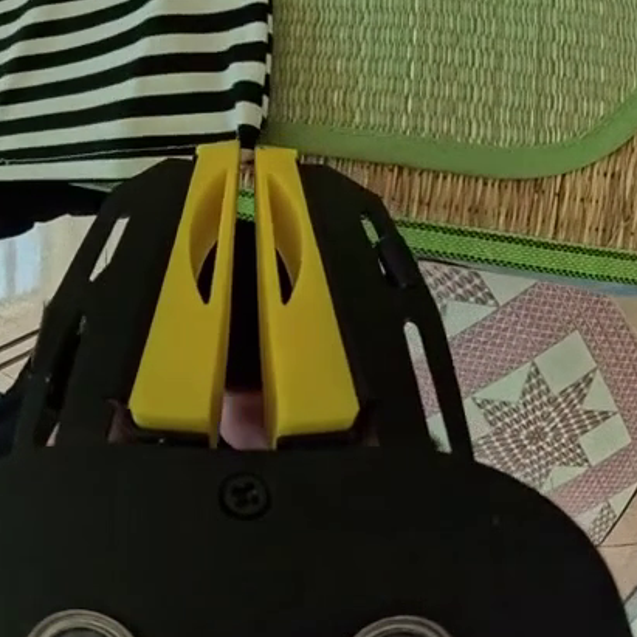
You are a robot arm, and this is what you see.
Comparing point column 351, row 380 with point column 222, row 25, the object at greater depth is point column 222, row 25.
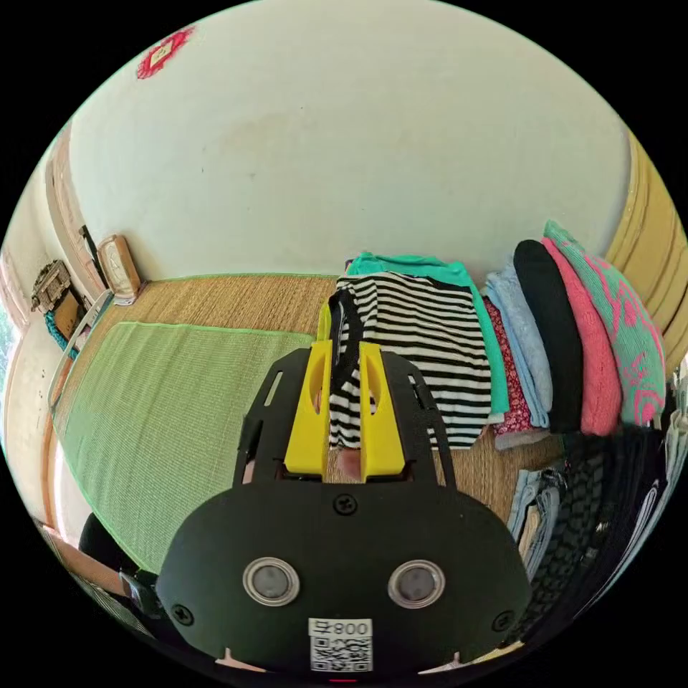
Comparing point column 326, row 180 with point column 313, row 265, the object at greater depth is point column 313, row 265.
